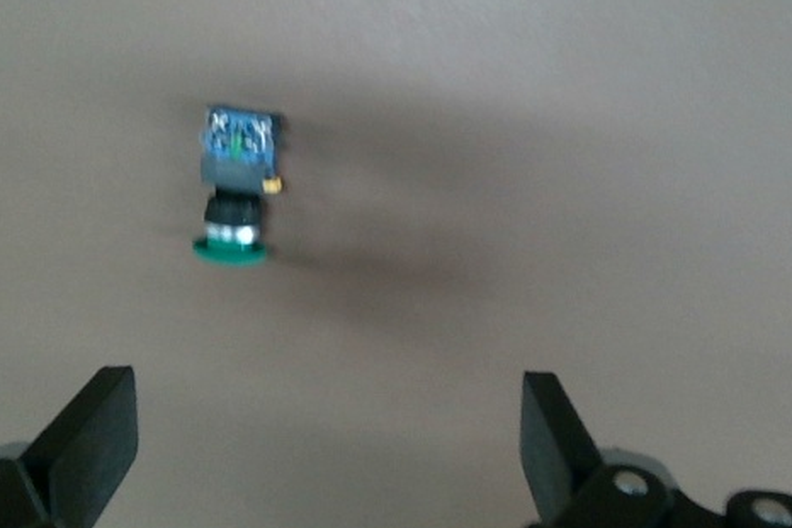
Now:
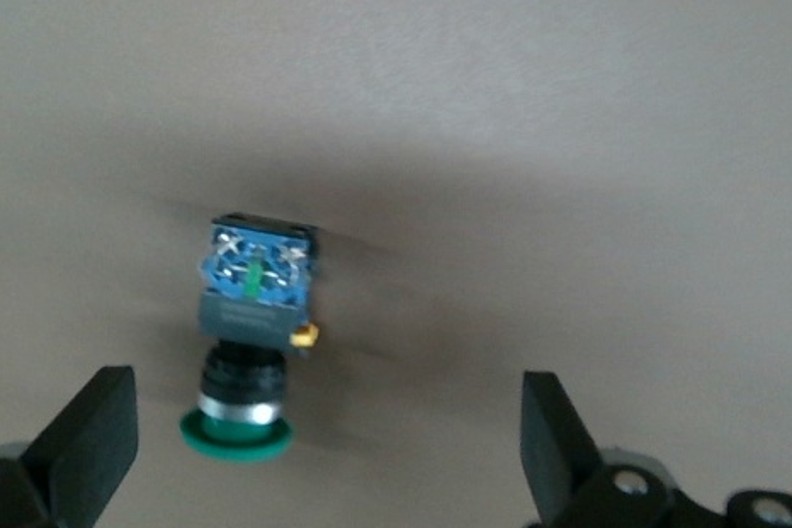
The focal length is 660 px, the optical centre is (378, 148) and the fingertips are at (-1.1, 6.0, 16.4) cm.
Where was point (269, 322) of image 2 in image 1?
[248, 174]
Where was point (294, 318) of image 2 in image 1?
[265, 171]
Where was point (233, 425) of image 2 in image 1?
[227, 242]
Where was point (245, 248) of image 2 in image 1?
[229, 123]
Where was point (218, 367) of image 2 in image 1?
[215, 204]
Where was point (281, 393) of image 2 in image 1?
[258, 222]
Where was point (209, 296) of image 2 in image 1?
[207, 157]
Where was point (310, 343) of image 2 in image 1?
[277, 190]
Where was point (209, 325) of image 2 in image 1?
[208, 177]
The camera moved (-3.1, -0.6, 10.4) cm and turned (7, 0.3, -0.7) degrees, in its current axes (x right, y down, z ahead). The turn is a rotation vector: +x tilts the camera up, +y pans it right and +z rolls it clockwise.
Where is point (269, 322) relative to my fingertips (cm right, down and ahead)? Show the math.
In image 1: (248, 174)
Lens distortion: small
Corrected for the turn = (248, 174) rotated by (-7, -0.3, 0.7) degrees = (242, 254)
Shift in y = 254 - 322 = -68 px
Pixels from centre = 254 - 148 = 106 px
Depth = (focal length × move down - pixels from centre × move ahead) / shift = (660 × (-0.6) - 106 × 10.4) / (-68) = (-396 - 1102.4) / (-68) = -1498.4 / (-68) = 22.0 cm
Right of the camera = (x - centre x) × depth / focal length = (269 - 378) × 22.0 / 660 = -3.6 cm
Down from the camera = (y - centre y) × depth / focal length = (322 - 148) × 22.0 / 660 = 5.8 cm
From the fingertips = (right, down, depth) - fingertips = (-3.6, 5.8, 22.0) - (-1.1, 6.0, 16.4) = (-2.5, -0.2, 5.6) cm
Between the fingers? no
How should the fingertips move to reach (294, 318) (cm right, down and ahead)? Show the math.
In image 1: (265, 171)
Lens distortion: small
Corrected for the turn = (265, 171) rotated by (-7, -0.3, 0.7) degrees = (259, 251)
Shift in y = 251 - 318 = -67 px
Pixels from centre = 251 - 148 = 103 px
Depth = (focal length × move down - pixels from centre × move ahead) / shift = (660 × (-0.6) - 103 × 10.4) / (-67) = (-396 - 1071.2) / (-67) = -1467.2 / (-67) = 21.9 cm
Right of the camera = (x - centre x) × depth / focal length = (294 - 378) × 21.9 / 660 = -2.8 cm
Down from the camera = (y - centre y) × depth / focal length = (318 - 148) × 21.9 / 660 = 5.6 cm
From the fingertips = (right, down, depth) - fingertips = (-2.8, 5.6, 21.9) - (-1.1, 6.0, 16.4) = (-1.7, -0.4, 5.5) cm
Between the fingers? no
